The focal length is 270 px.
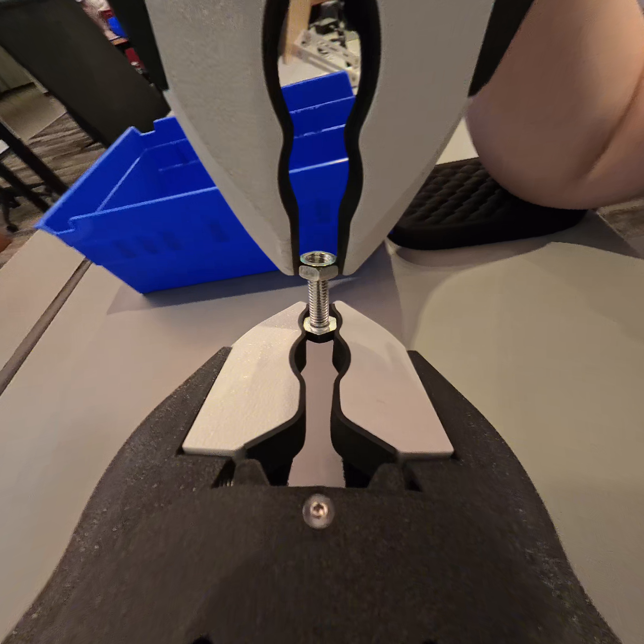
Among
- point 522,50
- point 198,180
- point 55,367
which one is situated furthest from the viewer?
point 198,180

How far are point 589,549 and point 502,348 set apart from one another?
0.111m

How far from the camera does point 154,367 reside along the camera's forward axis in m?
0.245

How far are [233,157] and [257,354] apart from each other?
0.058 meters

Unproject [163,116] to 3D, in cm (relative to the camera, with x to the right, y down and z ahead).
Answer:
(-69.8, -90.3, 118.8)

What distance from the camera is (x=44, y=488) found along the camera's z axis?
0.653 feet

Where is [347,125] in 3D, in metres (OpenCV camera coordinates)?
(0.007, -0.052, 0.072)

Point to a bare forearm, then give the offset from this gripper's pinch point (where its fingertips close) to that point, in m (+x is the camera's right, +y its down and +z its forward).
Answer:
[557, 122], offset (0.164, -0.130, 0.043)

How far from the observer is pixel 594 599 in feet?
0.397

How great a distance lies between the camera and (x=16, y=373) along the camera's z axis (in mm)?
274

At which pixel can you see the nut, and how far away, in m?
(318,265), 0.092 m

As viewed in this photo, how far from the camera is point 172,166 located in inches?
14.75

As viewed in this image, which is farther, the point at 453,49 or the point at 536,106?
the point at 536,106

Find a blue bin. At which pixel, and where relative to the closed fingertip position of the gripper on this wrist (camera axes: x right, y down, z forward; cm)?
(167, 216), offset (-12.4, -7.7, 7.4)

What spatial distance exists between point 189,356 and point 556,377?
283mm

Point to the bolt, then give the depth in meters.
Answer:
(318, 301), 0.103 meters

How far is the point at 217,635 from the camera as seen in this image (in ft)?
0.120

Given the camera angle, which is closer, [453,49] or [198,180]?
[453,49]

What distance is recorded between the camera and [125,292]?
31.8cm

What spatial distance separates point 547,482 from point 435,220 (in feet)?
0.698

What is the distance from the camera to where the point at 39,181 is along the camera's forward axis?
9.705 feet

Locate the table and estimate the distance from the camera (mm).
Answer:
[104,366], 258 mm
